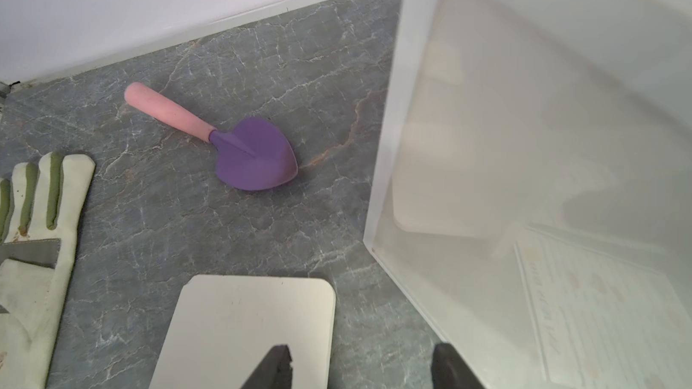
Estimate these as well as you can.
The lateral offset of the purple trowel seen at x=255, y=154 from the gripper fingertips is 100 millimeters to the left.
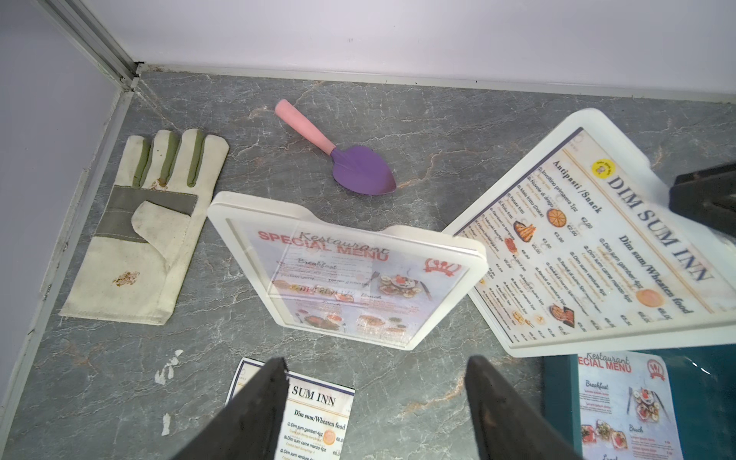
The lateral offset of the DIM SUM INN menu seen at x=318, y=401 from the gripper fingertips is 61 millimeters to the left.
